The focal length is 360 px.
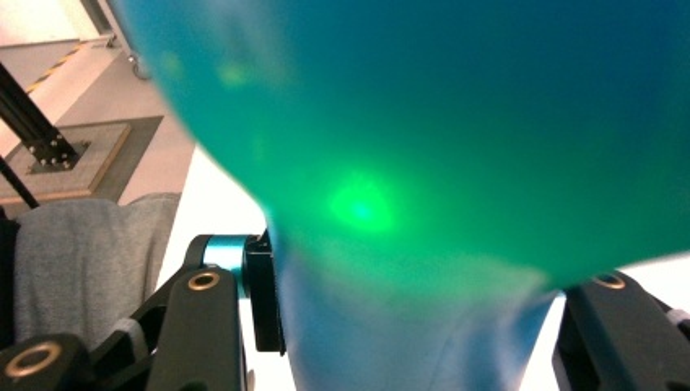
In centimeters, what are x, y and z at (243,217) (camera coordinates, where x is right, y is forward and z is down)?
(-6.6, 23.1, 1.5)

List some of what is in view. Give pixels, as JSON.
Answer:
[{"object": "bottle", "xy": [448, 123]}]

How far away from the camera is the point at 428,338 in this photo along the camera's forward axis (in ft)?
0.205

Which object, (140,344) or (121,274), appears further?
(121,274)

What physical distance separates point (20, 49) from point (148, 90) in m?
1.639

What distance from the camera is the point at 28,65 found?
2506mm

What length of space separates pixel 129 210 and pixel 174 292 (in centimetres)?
32.9

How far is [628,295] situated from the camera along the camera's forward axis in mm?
67

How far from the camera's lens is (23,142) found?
4.705 ft

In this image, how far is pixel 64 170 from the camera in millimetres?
1482

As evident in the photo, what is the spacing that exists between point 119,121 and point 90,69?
0.947 meters

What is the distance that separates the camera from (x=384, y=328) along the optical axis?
6.2 cm

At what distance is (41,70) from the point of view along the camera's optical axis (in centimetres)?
242.5

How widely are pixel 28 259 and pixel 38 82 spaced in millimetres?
2754

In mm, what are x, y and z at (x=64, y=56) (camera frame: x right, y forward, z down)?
(-2061, 2582, -1020)

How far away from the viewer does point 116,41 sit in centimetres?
270.0

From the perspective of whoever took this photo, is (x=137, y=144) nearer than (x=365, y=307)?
No
